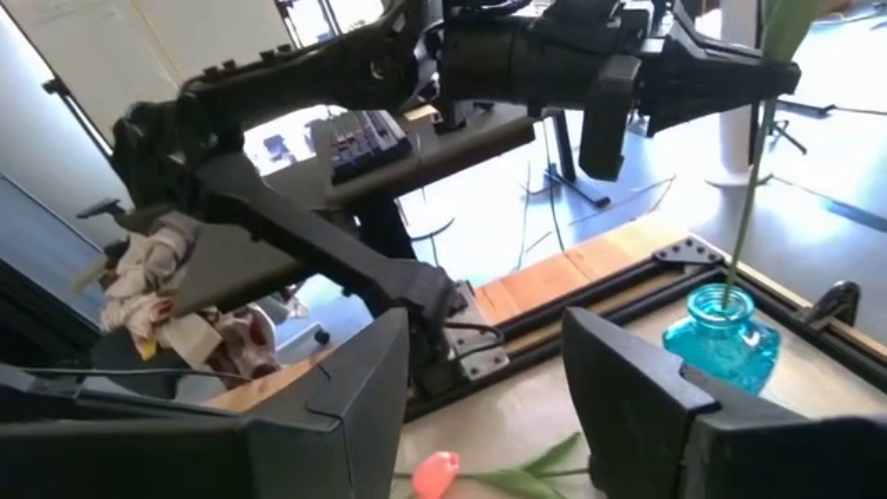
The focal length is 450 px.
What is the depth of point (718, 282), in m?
0.543
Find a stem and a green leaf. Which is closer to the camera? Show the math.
Stem: pixel (771, 103), depth ≈ 25.0 cm
Green leaf: pixel (556, 455), depth ≈ 42.4 cm
Depths: 25.0 < 42.4
Closer: stem
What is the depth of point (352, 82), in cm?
31.9
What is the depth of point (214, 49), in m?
2.375
